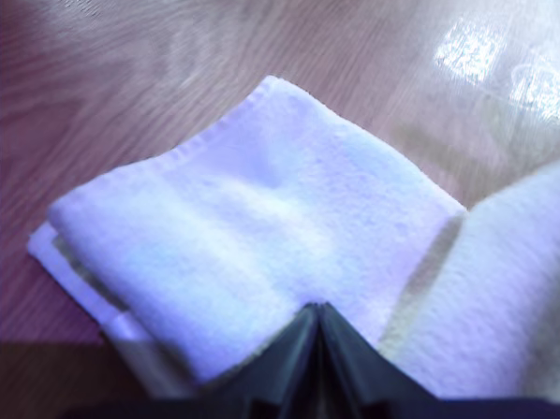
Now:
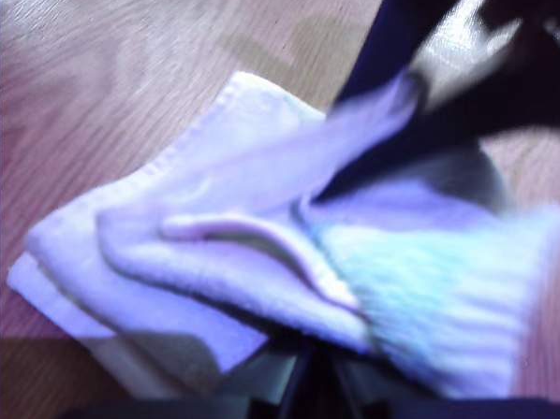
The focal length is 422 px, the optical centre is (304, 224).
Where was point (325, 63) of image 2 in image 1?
[360, 72]
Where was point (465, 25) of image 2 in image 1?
[491, 52]
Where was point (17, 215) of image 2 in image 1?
[74, 178]
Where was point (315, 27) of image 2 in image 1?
[352, 39]
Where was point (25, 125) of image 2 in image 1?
[84, 98]
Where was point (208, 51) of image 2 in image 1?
[253, 51]
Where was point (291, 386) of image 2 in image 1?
on the gripper
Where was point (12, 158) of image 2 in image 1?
[71, 127]
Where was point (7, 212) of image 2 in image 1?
[64, 175]
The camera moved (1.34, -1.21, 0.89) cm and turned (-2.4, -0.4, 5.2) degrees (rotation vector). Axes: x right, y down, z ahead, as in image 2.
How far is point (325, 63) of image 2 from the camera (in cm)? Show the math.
Same point in image 1: (360, 72)
Lens distortion: small
Without the rotation = (360, 72) rotated by (2.4, 0.4, -5.2) degrees = (349, 47)
Parallax in x = 349 - 325 = 24 px
Pixels from centre = 349 - 304 = 45 px
Depth = (focal length × move right - pixels from centre × move ahead) / parallax = (422 × 1.34 - 45 × 0.89) / 24 = (565.48 - 40.05) / 24 = 525.43 / 24 = 21.9 cm
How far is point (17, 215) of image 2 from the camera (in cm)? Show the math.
Same point in image 1: (74, 178)
Lens distortion: small
Without the rotation = (74, 178) rotated by (2.4, 0.4, -5.2) degrees = (73, 181)
Parallax in x = 73 - 17 = 56 px
Pixels from centre = 73 - 304 = -231 px
Depth = (focal length × move right - pixels from centre × move ahead) / parallax = (422 × 1.34 - (-231) × 0.89) / 56 = (565.48 - (-205.59)) / 56 = 771.07 / 56 = 13.8 cm
